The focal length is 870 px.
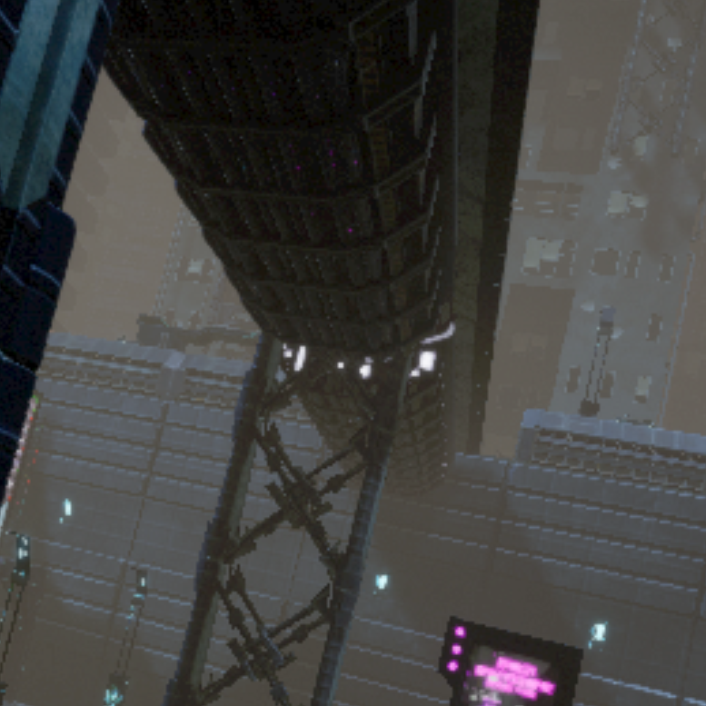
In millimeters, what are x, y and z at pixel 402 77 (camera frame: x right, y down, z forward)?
(372, -2593, 9328)

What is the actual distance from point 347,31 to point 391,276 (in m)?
5.24

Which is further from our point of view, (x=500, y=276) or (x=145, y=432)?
(x=145, y=432)

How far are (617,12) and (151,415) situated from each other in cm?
3403

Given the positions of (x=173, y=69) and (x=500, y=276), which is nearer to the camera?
(x=173, y=69)

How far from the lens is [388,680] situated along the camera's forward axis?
27325mm

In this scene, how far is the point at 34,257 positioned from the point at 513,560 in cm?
2653

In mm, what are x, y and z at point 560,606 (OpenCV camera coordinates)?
(6285, 7997, 27844)

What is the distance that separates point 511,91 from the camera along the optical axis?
11751mm

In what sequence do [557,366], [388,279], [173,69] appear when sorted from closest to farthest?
[173,69] → [388,279] → [557,366]

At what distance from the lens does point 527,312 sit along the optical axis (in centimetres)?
4973

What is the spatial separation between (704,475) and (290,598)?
43.9 ft

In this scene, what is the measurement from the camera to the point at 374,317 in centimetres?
1431

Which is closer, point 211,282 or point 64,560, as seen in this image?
point 64,560

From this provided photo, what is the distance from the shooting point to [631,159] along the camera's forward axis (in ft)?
158

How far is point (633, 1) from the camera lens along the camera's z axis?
50.9 meters

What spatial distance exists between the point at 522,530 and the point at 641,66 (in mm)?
29794

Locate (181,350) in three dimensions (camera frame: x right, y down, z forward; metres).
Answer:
(-7.30, -0.06, 36.44)

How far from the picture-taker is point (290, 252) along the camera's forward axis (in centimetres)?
1230

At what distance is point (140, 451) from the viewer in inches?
1212

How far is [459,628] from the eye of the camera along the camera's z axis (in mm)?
15780

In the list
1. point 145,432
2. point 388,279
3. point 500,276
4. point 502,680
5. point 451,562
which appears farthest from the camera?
point 145,432

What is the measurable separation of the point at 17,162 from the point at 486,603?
26.8 meters
